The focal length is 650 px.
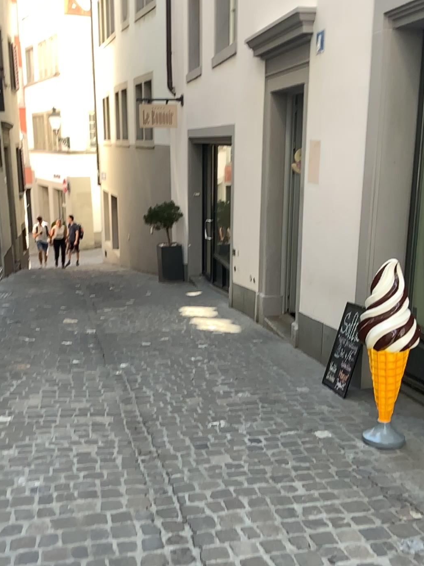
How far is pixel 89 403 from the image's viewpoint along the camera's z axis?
4175mm

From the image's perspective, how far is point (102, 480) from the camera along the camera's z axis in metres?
2.98

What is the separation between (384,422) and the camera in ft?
11.3

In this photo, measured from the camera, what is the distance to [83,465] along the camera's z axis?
316 cm

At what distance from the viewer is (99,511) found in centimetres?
268

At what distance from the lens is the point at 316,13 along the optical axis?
500cm

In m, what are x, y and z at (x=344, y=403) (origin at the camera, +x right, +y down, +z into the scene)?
(0.82, 0.75, 4.10)

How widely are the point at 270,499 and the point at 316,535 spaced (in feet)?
1.13

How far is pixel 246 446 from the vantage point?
3.41 m

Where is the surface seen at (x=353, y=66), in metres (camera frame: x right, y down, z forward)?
(0.94, -1.45, 4.48)

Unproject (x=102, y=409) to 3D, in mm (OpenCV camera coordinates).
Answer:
(-691, 796, 4058)

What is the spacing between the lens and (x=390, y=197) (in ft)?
13.7

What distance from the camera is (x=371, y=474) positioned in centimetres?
301
